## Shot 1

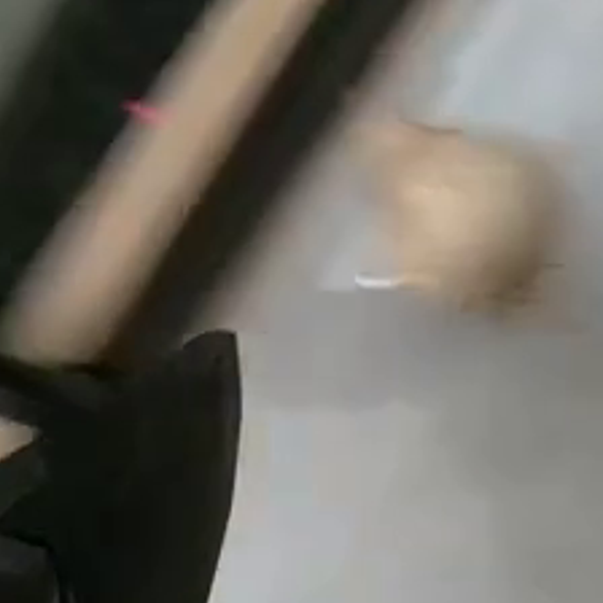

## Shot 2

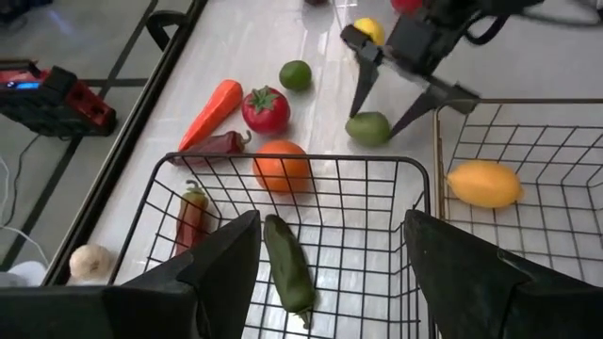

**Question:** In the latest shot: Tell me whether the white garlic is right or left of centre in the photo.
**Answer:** Left

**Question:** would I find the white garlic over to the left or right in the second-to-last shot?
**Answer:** Right

